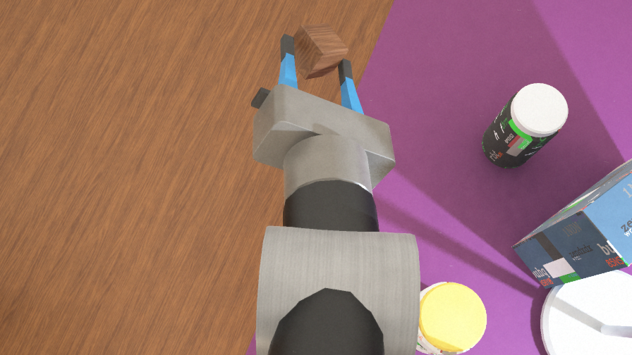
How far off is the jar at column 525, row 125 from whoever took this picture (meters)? roughly 0.658 metres
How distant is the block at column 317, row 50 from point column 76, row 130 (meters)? roughly 1.340 metres
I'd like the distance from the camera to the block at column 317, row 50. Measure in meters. roughly 0.537 metres
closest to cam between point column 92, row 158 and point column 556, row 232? point column 556, row 232
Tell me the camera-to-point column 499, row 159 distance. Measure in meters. roughly 0.755 metres
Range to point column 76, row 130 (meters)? roughly 1.704 metres
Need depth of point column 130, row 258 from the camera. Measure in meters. roughly 1.610 metres
